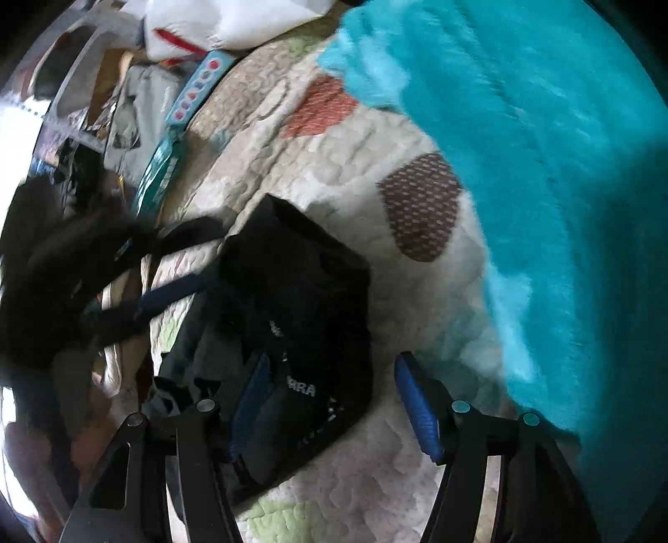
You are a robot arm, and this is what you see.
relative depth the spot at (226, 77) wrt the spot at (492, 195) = 292 mm.
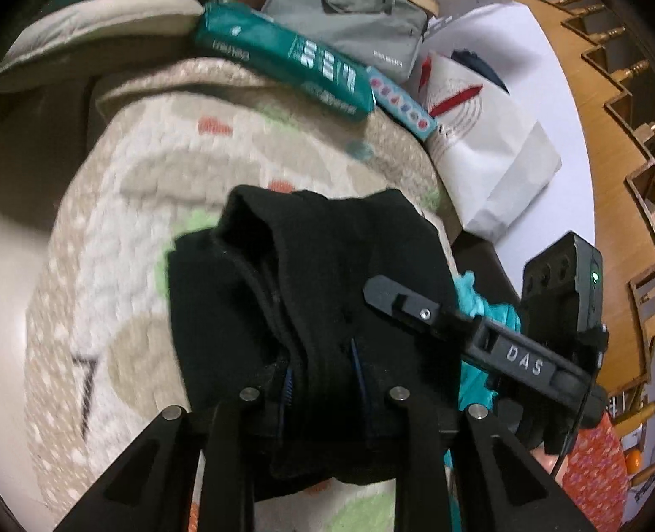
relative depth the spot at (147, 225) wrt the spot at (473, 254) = -424 mm.
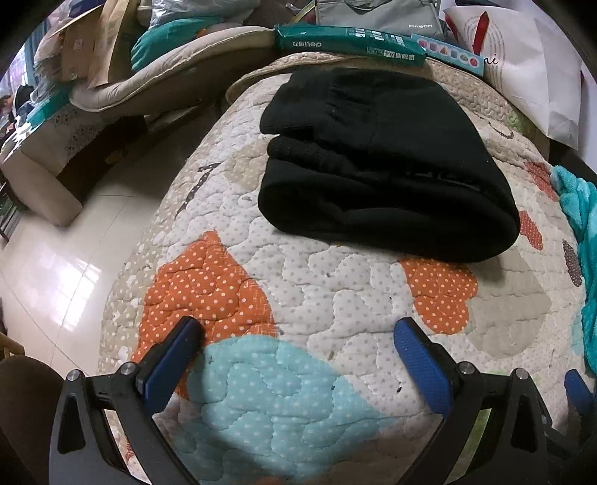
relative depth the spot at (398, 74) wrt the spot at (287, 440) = 81 mm.
